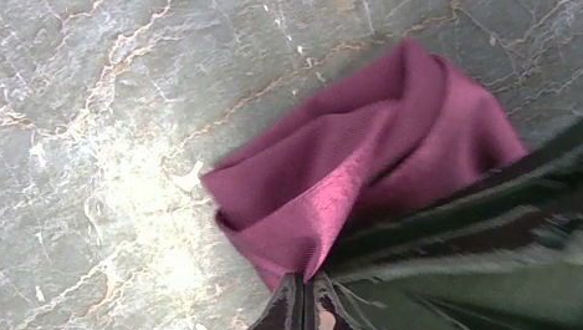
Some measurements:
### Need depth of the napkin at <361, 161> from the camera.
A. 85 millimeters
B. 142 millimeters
B

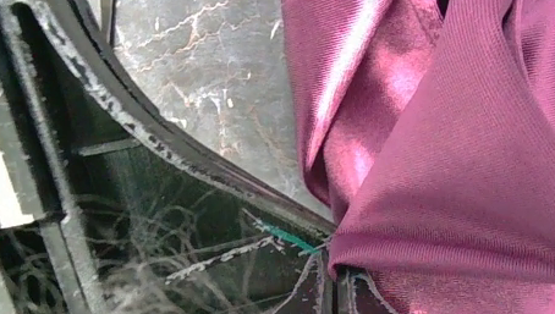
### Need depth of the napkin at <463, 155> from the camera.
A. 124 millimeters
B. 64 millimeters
A

